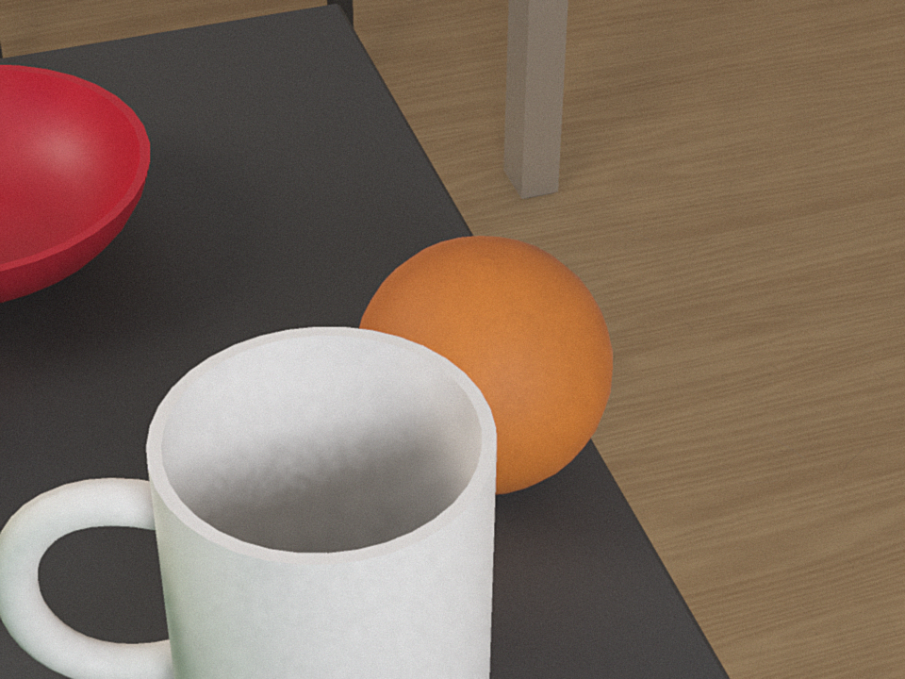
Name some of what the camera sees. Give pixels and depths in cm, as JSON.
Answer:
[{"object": "ball", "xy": [508, 343], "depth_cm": 47.5}]

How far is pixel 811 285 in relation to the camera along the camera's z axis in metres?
1.925

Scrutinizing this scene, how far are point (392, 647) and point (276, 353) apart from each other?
7.3cm

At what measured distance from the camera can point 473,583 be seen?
1.342 feet

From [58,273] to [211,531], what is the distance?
7.55 inches

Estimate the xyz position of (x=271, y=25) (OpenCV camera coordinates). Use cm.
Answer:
(-6.4, -11.1, 70.0)

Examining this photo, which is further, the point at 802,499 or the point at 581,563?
the point at 802,499

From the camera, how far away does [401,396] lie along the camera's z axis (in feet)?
1.435

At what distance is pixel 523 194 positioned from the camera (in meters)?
2.022

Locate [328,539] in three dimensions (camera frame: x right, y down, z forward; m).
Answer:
(-0.030, 0.048, 0.472)

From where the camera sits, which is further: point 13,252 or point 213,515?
point 13,252

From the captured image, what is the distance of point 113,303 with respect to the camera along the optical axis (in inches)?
22.80

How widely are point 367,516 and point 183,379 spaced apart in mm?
68

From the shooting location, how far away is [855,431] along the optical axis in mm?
1763

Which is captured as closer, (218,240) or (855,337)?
(218,240)

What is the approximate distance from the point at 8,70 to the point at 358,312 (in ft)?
0.468

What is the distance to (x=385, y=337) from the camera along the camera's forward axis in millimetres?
431

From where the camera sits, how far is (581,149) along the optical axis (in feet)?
6.895
